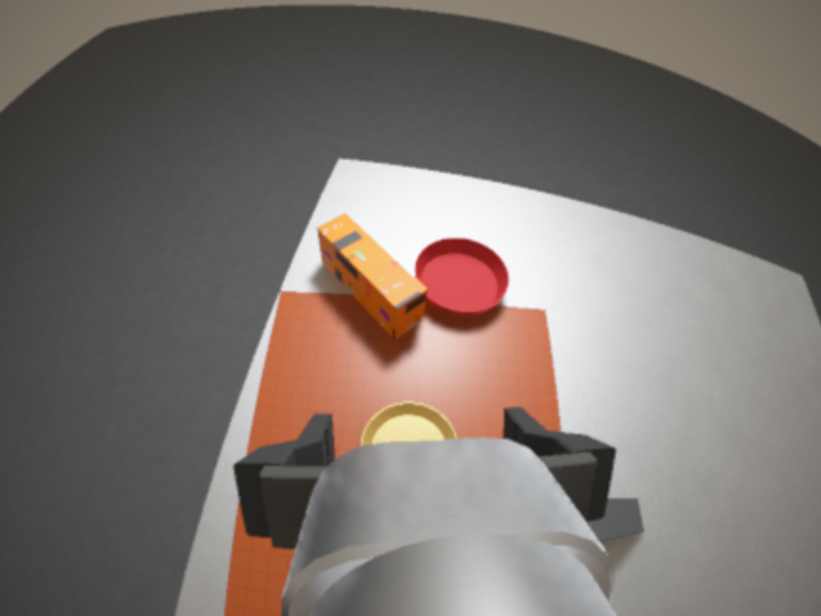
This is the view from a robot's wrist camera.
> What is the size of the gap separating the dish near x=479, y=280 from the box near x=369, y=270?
16 mm
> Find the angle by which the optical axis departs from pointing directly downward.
35 degrees
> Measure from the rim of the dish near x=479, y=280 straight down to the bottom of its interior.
23 mm
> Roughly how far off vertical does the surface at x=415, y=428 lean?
90 degrees
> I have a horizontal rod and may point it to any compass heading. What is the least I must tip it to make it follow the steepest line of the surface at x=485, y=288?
1 degree
